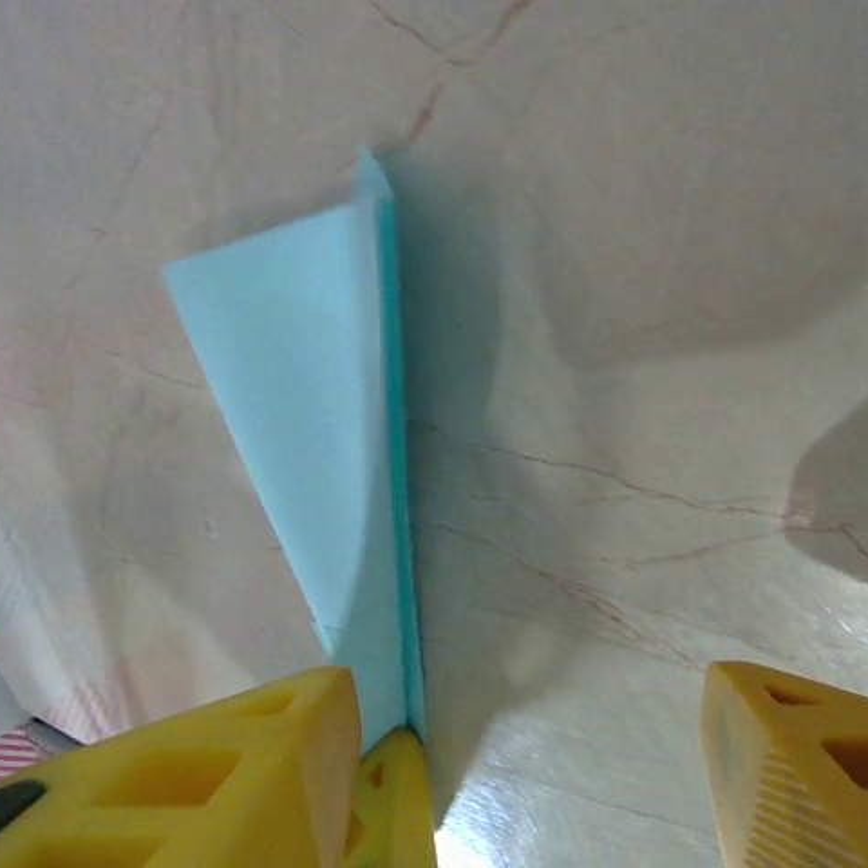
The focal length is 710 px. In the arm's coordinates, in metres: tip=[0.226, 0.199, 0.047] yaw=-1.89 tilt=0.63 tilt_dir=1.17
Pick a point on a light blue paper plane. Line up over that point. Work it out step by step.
Light blue paper plane: at (290, 311)
Spot straight below the gripper: (658, 569)
Gap right in the image ~ -0.087 m
Gap up in the image ~ 0.034 m
Image right, in the arm's axes = (cos(yaw), sin(yaw)) = (cos(-1.89), sin(-1.89)) = (-0.314, -0.949)
Image up, in the arm's axes = (-sin(yaw), cos(yaw)) = (0.949, -0.314)
Move = gap right * image right + gap up * image up = -0.087 * (-0.314, -0.949) + 0.034 * (0.949, -0.314) = (0.060, 0.072) m
Target = tip + move = (0.226, 0.199) + (0.060, 0.072) = (0.286, 0.271) m
Length of the move = sqrt(0.060**2 + 0.072**2) = 0.094 m
Lined up already (within 0.02 m)? 0.094 >= 0.02, so no
